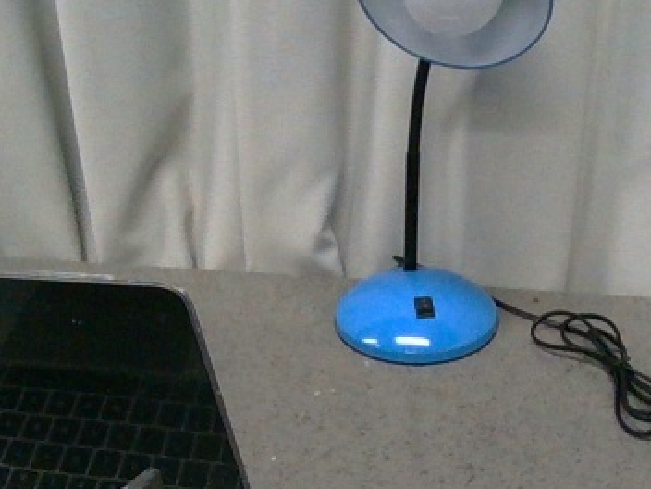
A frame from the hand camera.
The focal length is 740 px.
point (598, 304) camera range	645 millimetres
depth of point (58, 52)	714 millimetres
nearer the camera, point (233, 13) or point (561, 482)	point (561, 482)
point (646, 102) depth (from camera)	591 millimetres
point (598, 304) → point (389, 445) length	270 millimetres
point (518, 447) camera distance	475 millimetres
